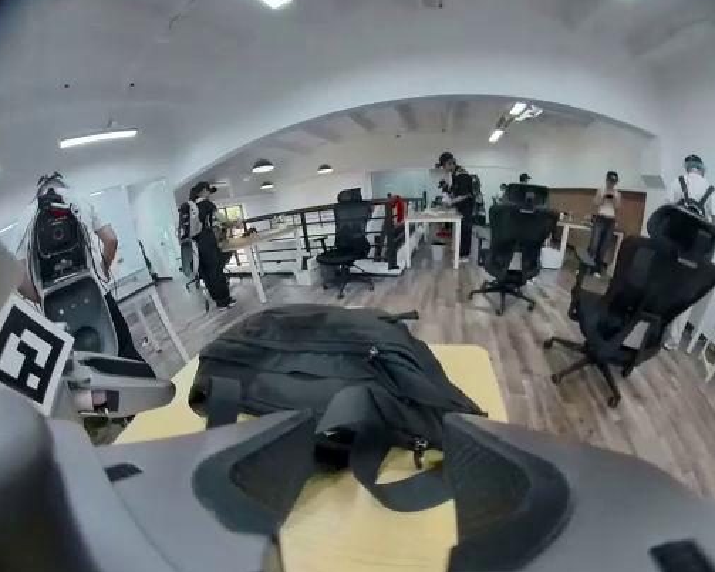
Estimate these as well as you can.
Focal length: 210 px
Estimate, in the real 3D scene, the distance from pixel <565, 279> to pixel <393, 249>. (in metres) 2.62 meters
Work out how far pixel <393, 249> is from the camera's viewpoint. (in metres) 2.94 meters
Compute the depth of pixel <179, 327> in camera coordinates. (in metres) 2.41 meters
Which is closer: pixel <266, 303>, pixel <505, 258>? pixel <505, 258>
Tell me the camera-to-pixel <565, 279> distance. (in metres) 2.32 meters
